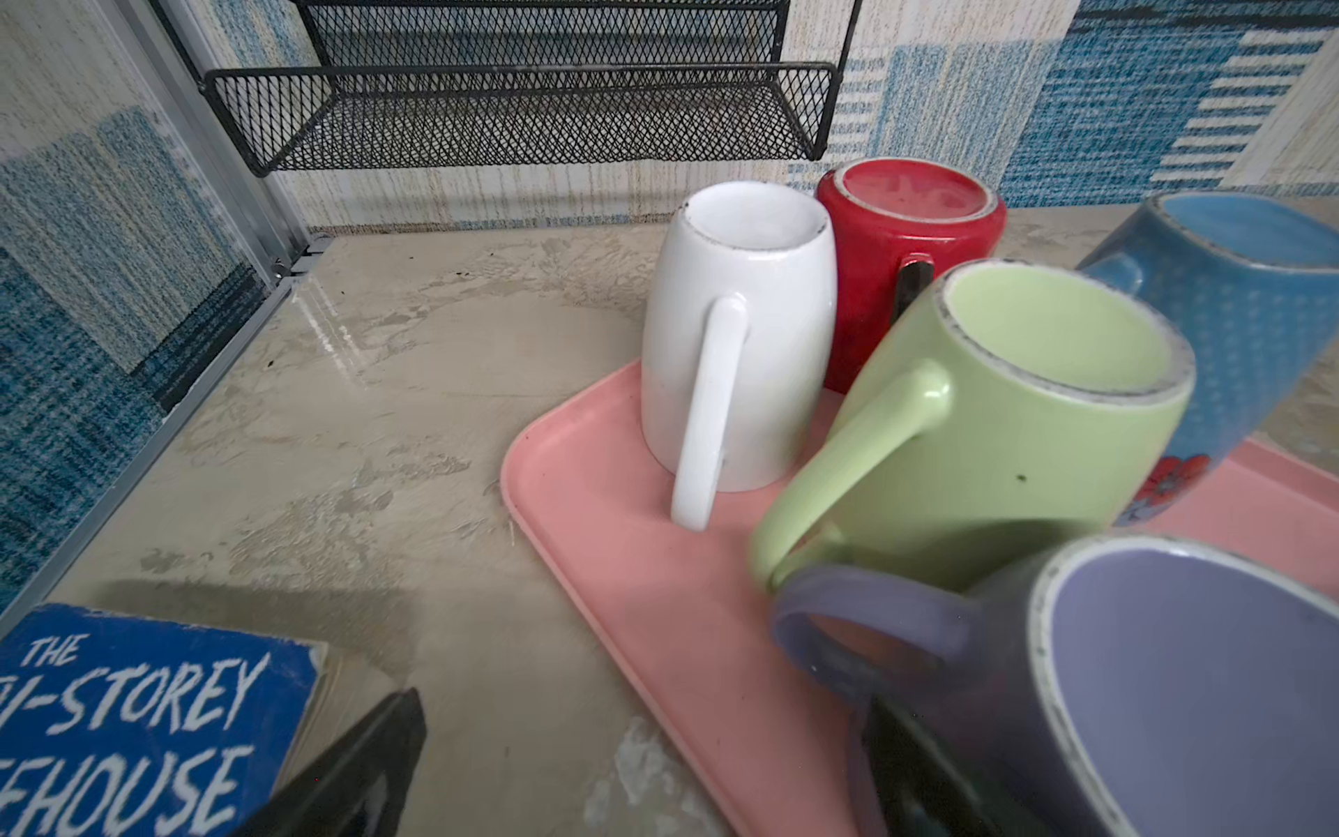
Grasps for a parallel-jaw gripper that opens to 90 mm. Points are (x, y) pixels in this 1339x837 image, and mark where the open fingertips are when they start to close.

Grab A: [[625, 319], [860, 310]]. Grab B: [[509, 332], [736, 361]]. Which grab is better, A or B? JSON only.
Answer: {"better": "A", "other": "slips"}

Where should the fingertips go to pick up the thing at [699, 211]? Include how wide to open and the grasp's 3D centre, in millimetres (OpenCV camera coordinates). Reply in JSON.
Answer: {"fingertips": [[635, 291], [852, 343]], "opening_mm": 83, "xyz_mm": [35, -31, 175]}

